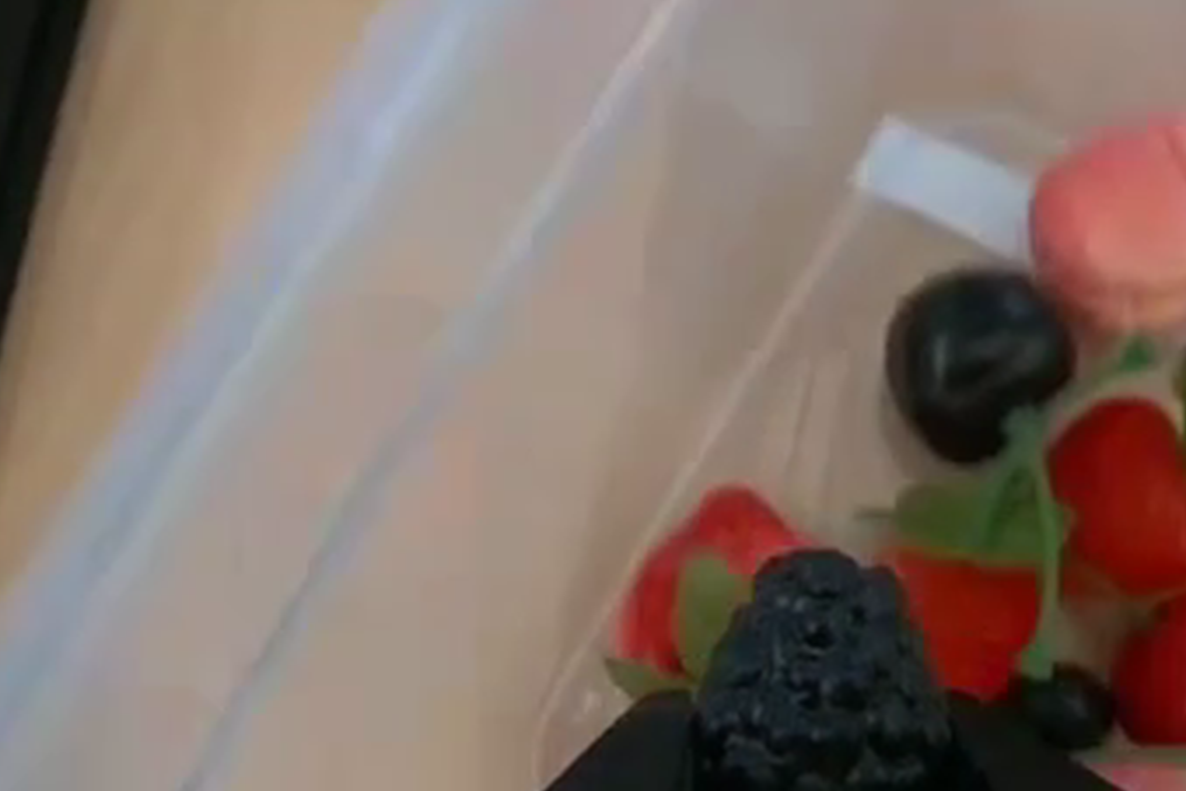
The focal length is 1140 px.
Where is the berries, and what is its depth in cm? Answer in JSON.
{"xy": [1142, 502], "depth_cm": 14.4}
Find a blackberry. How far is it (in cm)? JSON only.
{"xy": [813, 715], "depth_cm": 9.2}
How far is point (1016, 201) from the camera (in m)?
0.175
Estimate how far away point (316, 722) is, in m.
0.172
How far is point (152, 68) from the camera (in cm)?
19.8
